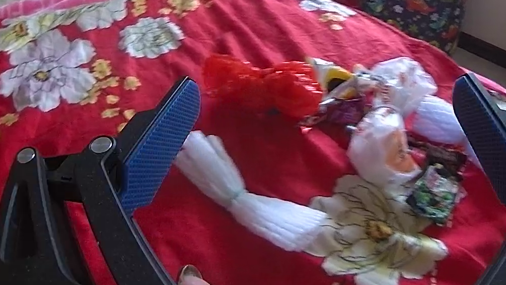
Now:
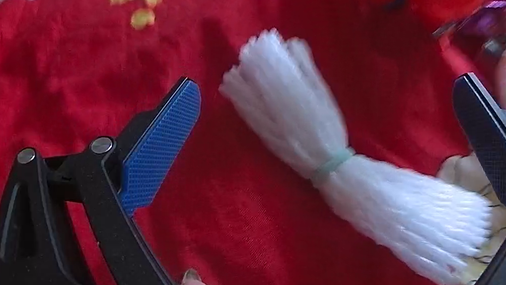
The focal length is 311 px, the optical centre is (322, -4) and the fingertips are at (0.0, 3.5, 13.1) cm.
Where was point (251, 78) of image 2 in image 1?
[189, 156]
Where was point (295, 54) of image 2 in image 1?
[211, 142]
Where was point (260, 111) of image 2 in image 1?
[195, 172]
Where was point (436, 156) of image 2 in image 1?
[305, 196]
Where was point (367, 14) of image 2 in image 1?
[263, 118]
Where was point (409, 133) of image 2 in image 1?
[286, 184]
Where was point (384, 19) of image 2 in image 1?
[271, 120]
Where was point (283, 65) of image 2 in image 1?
[202, 147]
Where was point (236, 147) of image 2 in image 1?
[184, 191]
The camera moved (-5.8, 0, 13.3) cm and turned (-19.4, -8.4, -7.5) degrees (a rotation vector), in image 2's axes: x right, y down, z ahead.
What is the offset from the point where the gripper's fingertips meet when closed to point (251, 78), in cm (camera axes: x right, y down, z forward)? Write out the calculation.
In image 1: (189, 156)
Lens distortion: too large to triangulate
Depth by eye ≈ 14.1 cm
Right of the camera ≈ -3.4 cm
Down from the camera ≈ 3.9 cm
From the fingertips = (right, down, depth) - fingertips = (-3.4, 3.9, 14.1) - (0.0, 3.5, 13.1) = (-3.4, 0.4, 1.0) cm
Between the fingers? maybe
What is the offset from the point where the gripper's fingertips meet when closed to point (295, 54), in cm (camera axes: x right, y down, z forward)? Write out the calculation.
In image 1: (211, 142)
Lens distortion: too large to triangulate
Depth by eye ≈ 15.3 cm
Right of the camera = (x - centre x) · depth / focal length = (295 - 322) · 15.3 / 311 = -1.3 cm
Down from the camera = (y - centre y) · depth / focal length = (54 - (-4)) · 15.3 / 311 = 2.9 cm
From the fingertips = (right, down, depth) - fingertips = (-1.3, 2.9, 15.3) - (0.0, 3.5, 13.1) = (-1.3, -0.6, 2.2) cm
Between the fingers? no
